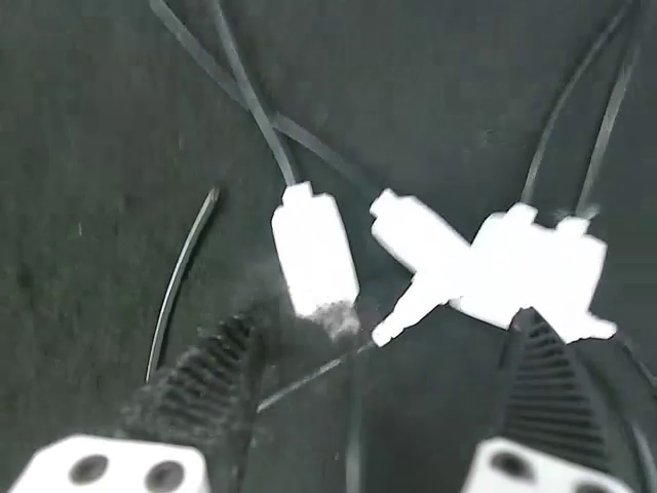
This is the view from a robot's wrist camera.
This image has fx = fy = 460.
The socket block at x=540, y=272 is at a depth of 0.216 m.
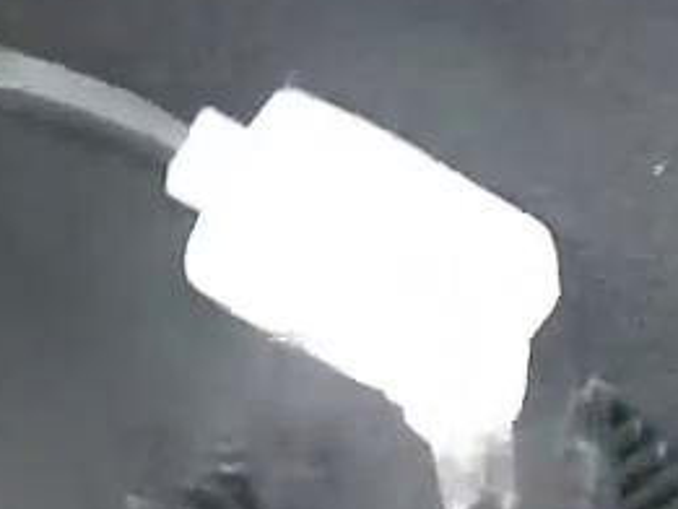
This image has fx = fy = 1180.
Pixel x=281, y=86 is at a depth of 0.174 m.
